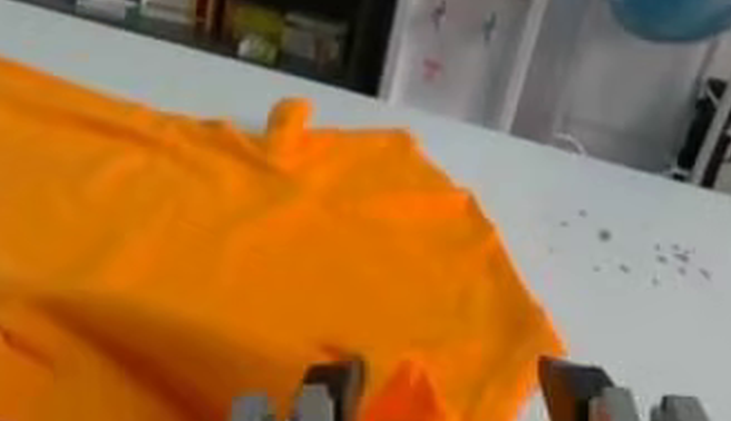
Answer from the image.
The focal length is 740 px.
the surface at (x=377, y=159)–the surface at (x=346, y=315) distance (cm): 18.6
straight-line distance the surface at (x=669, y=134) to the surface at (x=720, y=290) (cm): 149.2
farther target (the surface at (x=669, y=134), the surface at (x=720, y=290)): surface at (x=669, y=134)
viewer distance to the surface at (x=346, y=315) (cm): 36.8
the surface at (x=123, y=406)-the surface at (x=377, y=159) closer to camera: surface at (x=123, y=406)
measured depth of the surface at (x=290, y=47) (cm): 181.9
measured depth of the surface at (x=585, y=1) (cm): 174.4
